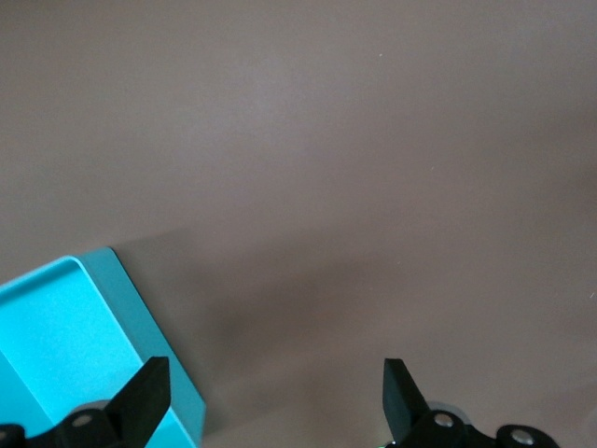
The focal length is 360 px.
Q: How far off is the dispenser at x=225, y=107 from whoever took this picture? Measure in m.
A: I don't see any dispenser in this image.
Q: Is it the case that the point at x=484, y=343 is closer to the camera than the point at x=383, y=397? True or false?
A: false
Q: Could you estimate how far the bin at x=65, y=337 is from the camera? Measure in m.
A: 0.546 m
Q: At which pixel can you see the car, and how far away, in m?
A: The camera can't see the car from here.
